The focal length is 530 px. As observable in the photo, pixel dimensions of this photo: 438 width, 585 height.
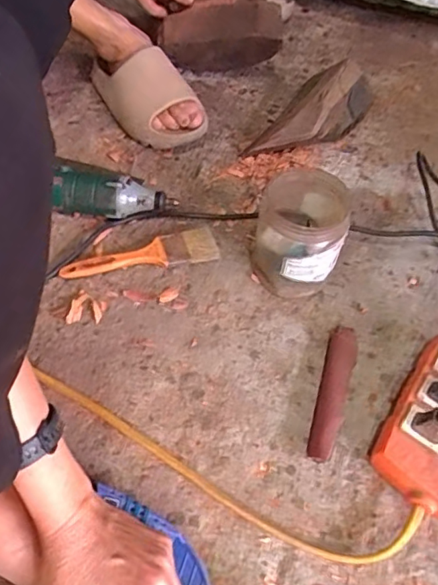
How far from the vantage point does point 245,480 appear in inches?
19.48

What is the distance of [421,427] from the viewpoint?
49.4 cm

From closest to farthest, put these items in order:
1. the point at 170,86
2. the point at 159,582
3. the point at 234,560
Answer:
the point at 159,582 < the point at 234,560 < the point at 170,86

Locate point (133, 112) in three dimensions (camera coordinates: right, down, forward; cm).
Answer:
(-11.9, -25.0, 72.6)

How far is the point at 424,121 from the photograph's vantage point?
85.3 centimetres

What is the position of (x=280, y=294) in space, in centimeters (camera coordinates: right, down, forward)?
(7.0, 0.2, 61.5)

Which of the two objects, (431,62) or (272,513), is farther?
(431,62)

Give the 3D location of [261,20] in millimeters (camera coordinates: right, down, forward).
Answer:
(61, -393, 760)

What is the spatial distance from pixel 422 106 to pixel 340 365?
1.734 ft

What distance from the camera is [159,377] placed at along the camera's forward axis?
1.789 ft

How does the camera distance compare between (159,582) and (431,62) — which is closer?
(159,582)

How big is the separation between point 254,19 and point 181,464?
0.616m

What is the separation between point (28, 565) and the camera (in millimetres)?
388

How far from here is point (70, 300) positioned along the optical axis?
0.578 m

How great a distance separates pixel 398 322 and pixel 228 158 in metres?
0.319

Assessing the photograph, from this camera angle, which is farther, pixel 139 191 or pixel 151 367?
pixel 139 191

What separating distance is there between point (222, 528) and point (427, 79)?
31.98 inches

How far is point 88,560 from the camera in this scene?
1.201 ft

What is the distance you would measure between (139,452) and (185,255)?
0.231 metres

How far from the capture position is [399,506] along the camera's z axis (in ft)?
1.633

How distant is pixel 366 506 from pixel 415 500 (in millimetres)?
43

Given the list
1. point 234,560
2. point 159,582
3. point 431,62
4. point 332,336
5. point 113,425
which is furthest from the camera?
point 431,62

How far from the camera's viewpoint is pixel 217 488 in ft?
1.587
